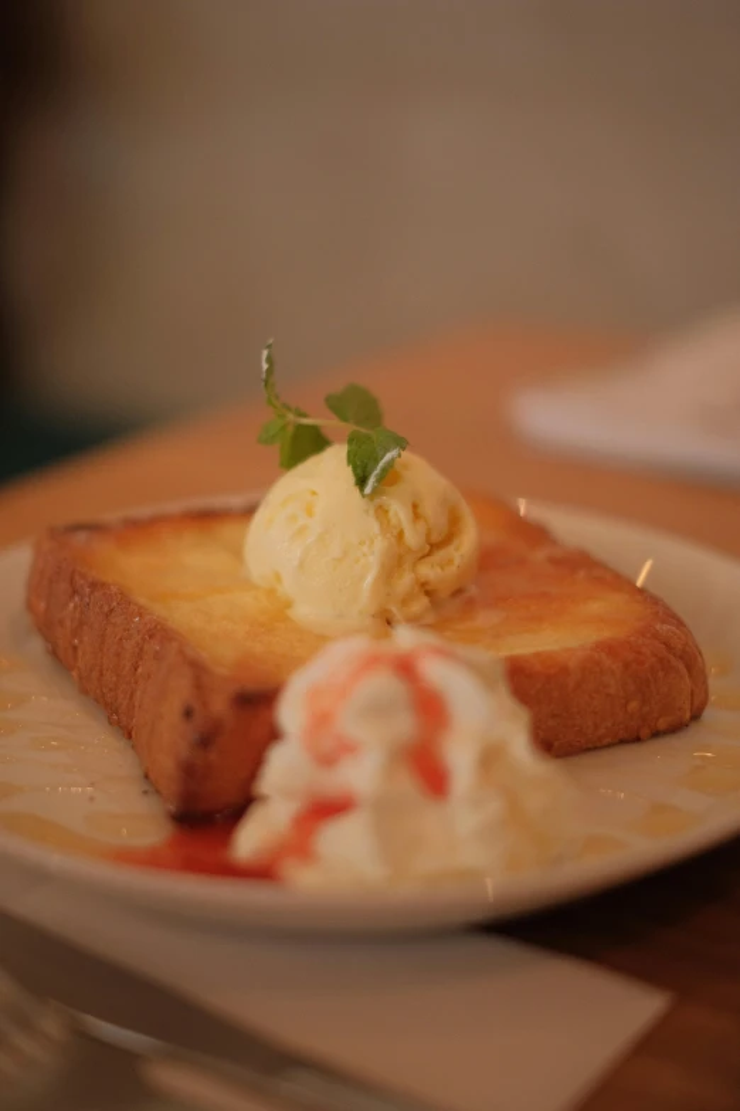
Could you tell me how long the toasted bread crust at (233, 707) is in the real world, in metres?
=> 0.133 m
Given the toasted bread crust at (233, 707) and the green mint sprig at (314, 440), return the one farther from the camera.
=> The green mint sprig
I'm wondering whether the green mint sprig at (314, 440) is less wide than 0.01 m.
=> No
